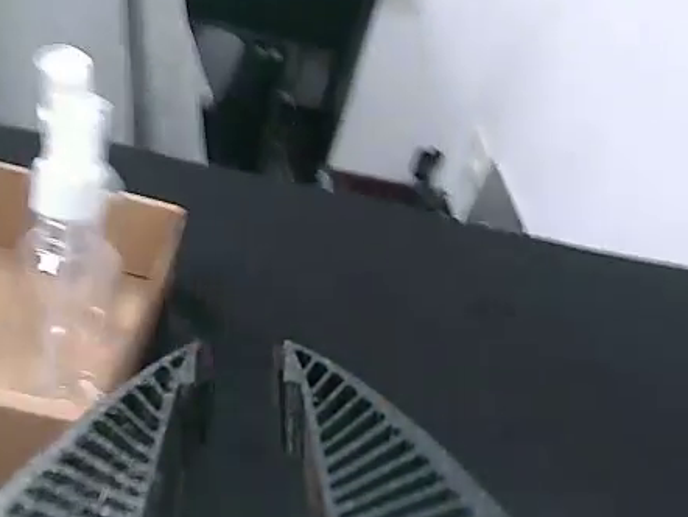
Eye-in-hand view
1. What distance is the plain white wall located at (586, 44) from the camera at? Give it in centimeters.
Roughly 112.4 centimeters
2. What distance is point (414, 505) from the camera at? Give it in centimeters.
Roughly 9.1 centimeters
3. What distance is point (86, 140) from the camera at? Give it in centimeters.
Roughly 24.8 centimeters
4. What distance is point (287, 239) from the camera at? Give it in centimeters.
Roughly 42.6 centimeters
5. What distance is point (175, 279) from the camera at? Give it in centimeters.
Roughly 37.6 centimeters
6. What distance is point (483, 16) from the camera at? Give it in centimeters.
Roughly 144.8 centimeters
